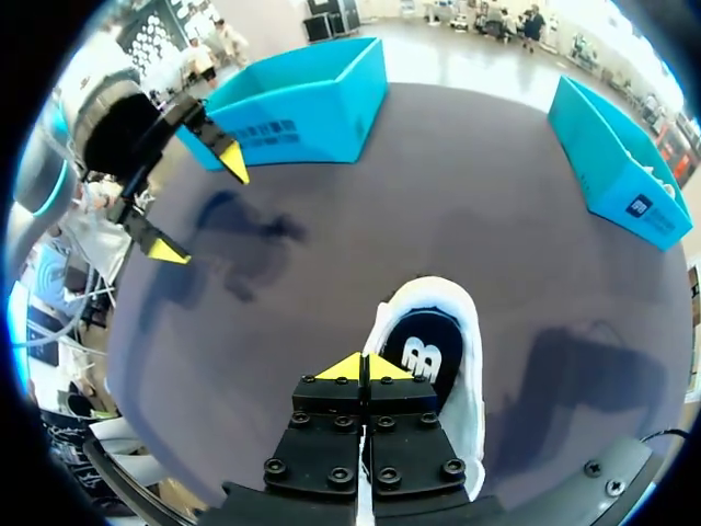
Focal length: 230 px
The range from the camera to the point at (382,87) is 382 mm.
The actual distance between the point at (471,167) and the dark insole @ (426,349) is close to 285 mm.
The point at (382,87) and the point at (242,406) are 616 mm apart.
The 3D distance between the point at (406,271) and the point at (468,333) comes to 127 mm.
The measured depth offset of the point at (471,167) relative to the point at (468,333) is 161 mm.
